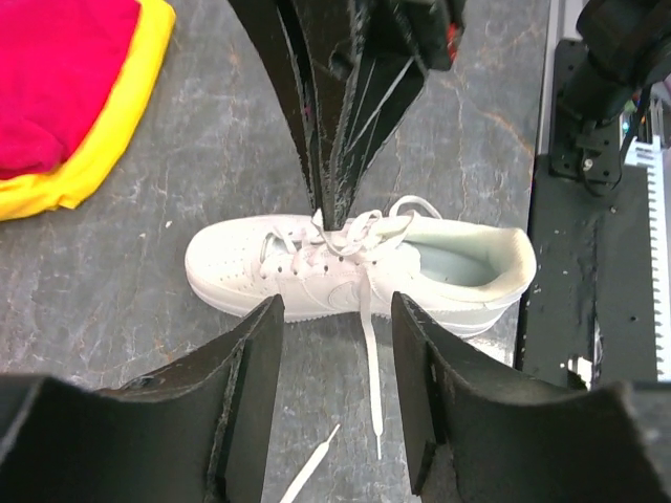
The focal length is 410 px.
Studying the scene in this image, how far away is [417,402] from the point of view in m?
0.102

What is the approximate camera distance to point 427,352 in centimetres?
9.5

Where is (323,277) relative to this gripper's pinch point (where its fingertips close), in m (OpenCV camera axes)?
(-0.012, -0.001, 0.156)

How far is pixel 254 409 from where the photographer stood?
0.327ft

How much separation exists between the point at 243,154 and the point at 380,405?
291 mm

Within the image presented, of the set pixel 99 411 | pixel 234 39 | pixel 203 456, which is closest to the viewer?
pixel 99 411

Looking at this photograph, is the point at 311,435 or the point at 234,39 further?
the point at 234,39

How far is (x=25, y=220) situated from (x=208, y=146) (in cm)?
20.0

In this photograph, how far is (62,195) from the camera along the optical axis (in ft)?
1.326

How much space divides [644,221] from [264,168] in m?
0.389

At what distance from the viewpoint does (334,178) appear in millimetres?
168

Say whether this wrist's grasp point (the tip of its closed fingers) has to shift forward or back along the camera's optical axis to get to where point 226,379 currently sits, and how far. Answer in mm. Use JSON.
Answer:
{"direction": "back", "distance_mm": 71}

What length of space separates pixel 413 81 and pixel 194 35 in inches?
17.73

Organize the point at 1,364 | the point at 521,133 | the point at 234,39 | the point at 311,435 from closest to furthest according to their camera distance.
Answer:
the point at 311,435 < the point at 1,364 < the point at 521,133 < the point at 234,39

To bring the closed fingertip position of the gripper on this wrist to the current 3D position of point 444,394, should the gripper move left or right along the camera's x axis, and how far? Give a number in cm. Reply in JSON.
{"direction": "right", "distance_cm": 2.1}

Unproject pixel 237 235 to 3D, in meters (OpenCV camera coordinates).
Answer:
(-0.087, -0.015, 0.344)

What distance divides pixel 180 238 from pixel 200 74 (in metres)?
0.216

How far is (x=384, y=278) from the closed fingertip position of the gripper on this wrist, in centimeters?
13.7

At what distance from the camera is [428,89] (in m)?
0.479

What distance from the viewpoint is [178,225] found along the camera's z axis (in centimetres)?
41.4

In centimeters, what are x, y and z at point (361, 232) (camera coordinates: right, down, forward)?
(1.4, -1.5, 28.8)

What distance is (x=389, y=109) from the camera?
18.2 centimetres

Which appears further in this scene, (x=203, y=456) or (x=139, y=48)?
(x=139, y=48)

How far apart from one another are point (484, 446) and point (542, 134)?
47.1cm

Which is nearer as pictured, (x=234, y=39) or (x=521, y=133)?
(x=521, y=133)

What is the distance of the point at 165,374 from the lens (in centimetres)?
8.0

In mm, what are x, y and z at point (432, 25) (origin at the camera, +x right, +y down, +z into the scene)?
(32, -80, 144)
